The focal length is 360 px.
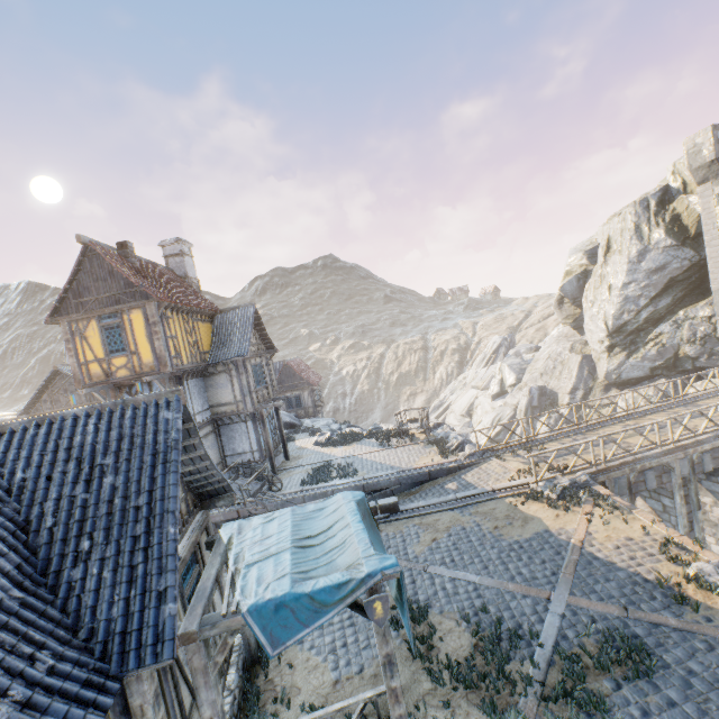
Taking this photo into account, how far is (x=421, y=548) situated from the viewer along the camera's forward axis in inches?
438

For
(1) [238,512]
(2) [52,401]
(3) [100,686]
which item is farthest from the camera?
(2) [52,401]

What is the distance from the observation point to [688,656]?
253 inches

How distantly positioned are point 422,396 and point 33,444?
56797mm

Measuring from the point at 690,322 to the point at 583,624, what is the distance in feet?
87.7

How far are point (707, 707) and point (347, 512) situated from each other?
643 centimetres

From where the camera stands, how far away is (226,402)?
19.7 meters

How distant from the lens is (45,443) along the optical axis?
585 centimetres

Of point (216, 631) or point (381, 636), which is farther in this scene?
point (381, 636)

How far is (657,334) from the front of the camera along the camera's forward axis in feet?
87.8

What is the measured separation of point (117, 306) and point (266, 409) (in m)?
9.87

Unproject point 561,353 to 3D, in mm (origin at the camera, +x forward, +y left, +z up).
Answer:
(38219, -21438, 657)

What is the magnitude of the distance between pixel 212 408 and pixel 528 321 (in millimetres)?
62438

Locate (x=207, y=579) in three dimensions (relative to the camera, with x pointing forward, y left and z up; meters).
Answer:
(6.32, 2.68, -3.86)

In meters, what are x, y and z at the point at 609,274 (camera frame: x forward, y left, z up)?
(30.03, -20.88, 7.09)

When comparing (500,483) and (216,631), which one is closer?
(216,631)

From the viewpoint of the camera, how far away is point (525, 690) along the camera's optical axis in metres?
6.25

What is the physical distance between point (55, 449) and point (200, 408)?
13397mm

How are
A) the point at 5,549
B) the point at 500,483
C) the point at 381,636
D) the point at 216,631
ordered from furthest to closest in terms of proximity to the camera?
the point at 500,483 > the point at 381,636 > the point at 216,631 > the point at 5,549

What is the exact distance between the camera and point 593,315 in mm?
32062

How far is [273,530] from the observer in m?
7.51

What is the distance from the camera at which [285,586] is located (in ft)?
18.4

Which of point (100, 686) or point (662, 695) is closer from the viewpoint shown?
point (100, 686)
